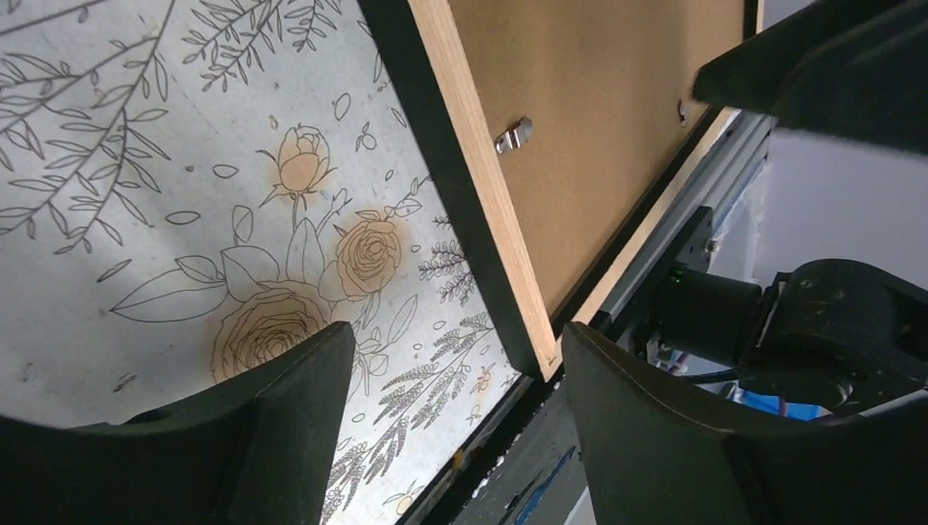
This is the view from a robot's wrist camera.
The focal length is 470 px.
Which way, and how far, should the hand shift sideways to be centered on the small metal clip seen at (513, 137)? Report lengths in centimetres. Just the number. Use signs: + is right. 2.1
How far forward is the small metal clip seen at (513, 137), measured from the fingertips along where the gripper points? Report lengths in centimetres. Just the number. 7.5
